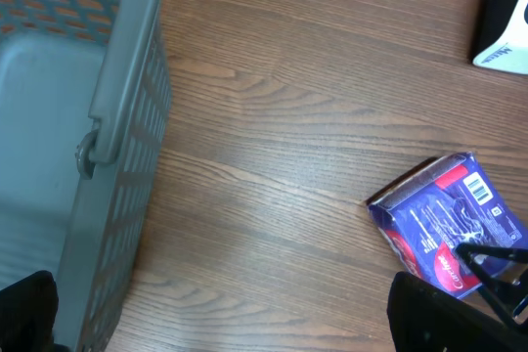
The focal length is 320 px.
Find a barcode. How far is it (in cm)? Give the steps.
Pixel: (473, 181)
Edges: (469, 175), (487, 201)
Span in pixels = sqrt((487 - 469)^2 + (201 - 175)^2) = 32 px
True span: about 3.1 cm
Depth = focal length * true span / span in pixels = 320 * 3.1 / 32 = 31.0 cm
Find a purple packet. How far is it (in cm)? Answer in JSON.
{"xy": [443, 209], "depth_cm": 33.0}
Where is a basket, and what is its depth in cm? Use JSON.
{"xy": [19, 209], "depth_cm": 41.3}
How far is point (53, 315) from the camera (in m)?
0.095
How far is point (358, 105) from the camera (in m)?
0.410
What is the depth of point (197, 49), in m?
0.420
